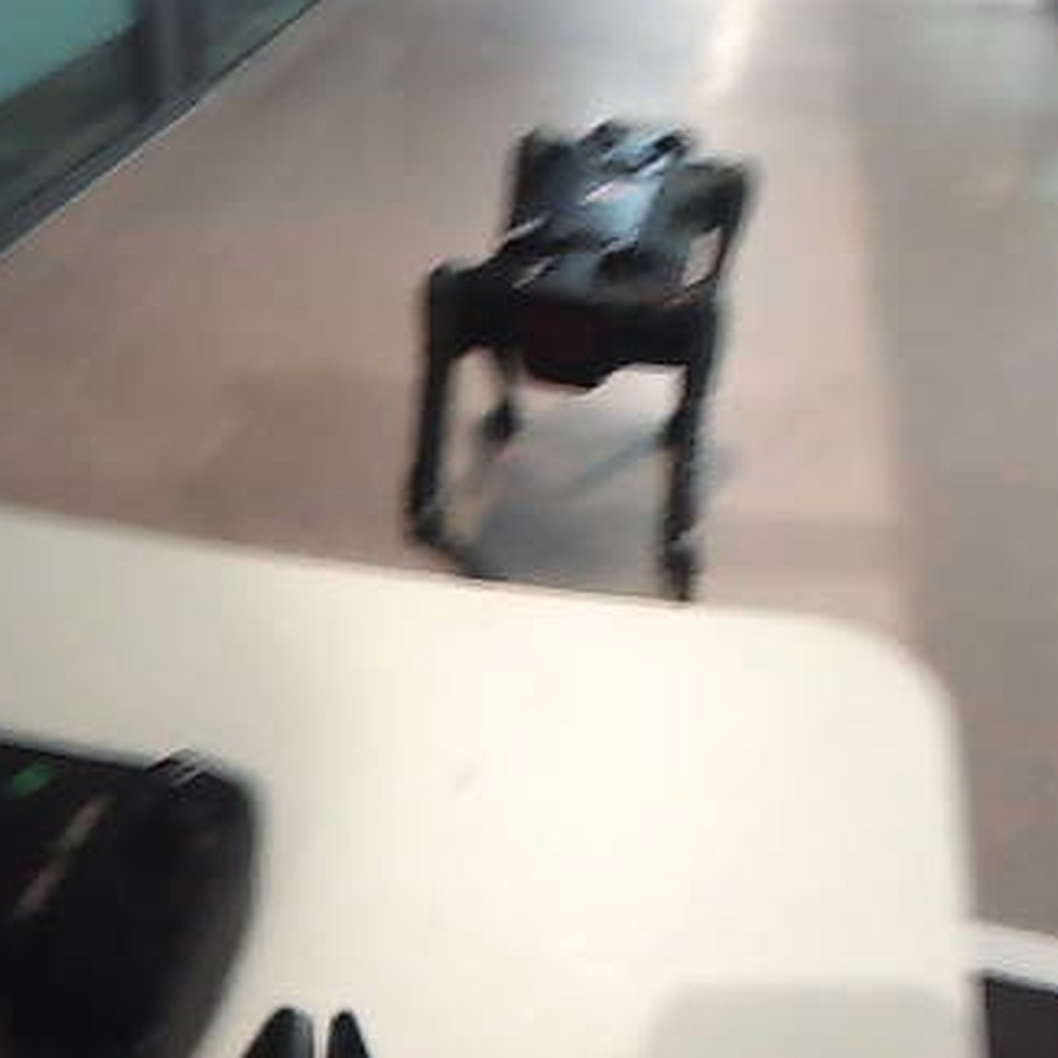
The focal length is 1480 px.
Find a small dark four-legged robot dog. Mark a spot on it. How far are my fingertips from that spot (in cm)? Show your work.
Where the fingertips would meet: at (310, 1034), depth ≈ 9.6 cm
Small dark four-legged robot dog: at (600, 281), depth ≈ 154.9 cm
Ahead = object depth − fingertip depth = 154.9 − 9.6 = 145.3 cm
Right of the fingertips ≈ 16.8 cm
Down from the fingertips ≈ -22.2 cm
Straight-line distance = √(ahead² + right² + down²) = √(145.3² + 16.8² + (-22.2)²) = 147.9 cm
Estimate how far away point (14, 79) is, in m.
2.741
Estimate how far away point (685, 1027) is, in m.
0.413
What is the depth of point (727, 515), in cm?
204.0
